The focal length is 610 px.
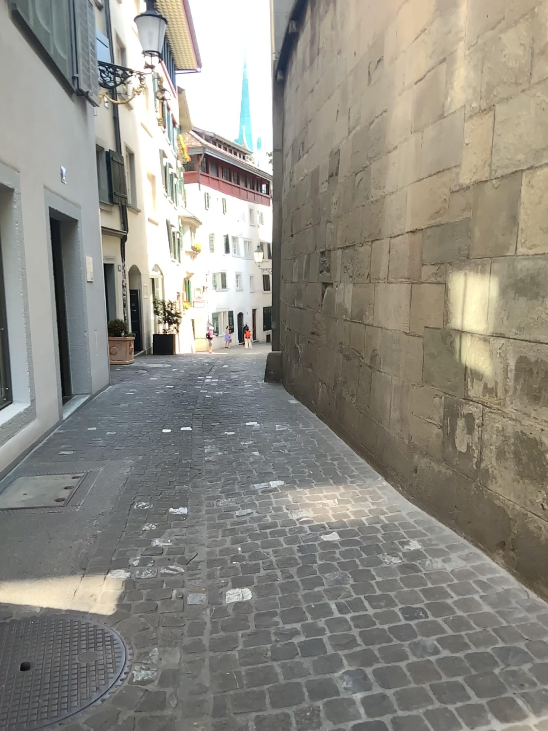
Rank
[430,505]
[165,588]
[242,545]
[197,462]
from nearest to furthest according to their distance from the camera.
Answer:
1. [165,588]
2. [242,545]
3. [430,505]
4. [197,462]

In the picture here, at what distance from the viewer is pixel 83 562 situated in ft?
9.63

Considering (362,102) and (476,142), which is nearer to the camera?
(476,142)

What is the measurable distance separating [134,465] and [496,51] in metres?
3.48

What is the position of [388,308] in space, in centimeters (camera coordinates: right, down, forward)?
(74, -36, 395)

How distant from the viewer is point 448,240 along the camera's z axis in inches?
123

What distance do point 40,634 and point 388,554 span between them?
1.56 meters

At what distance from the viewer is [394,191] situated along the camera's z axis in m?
3.84

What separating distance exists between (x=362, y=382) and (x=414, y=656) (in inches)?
101

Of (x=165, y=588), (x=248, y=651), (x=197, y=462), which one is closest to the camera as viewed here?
(x=248, y=651)

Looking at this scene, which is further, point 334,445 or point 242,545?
point 334,445

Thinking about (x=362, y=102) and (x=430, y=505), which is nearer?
(x=430, y=505)

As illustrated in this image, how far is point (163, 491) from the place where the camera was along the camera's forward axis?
3947 mm

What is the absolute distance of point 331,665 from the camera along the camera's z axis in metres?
2.10

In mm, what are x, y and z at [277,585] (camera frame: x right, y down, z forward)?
(8, 978, 2670)

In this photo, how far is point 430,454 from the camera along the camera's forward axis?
3361 millimetres

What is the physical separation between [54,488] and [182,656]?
2089mm

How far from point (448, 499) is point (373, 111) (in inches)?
108

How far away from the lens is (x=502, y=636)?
2207mm

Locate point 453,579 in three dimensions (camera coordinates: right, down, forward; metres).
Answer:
(0.77, 0.94, 2.62)

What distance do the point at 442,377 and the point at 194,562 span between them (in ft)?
5.19

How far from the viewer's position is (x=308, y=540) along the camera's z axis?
3.11m

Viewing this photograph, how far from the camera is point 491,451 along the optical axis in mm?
2797
